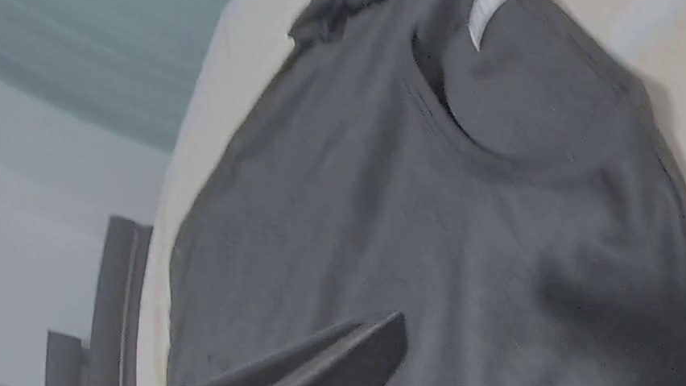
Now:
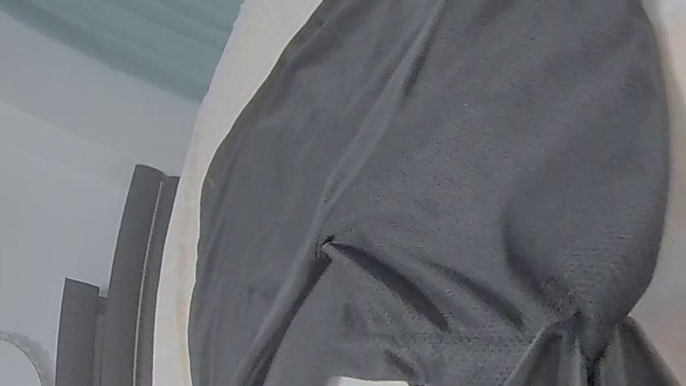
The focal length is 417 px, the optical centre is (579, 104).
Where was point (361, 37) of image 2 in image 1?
[281, 150]
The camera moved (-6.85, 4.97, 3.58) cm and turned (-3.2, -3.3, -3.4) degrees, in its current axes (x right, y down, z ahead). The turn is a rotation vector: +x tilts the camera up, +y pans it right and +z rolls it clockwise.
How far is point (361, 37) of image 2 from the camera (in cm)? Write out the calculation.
Match in image 1: (281, 150)
Lens distortion: too large to triangulate
Estimated depth ≈ 25.2 cm
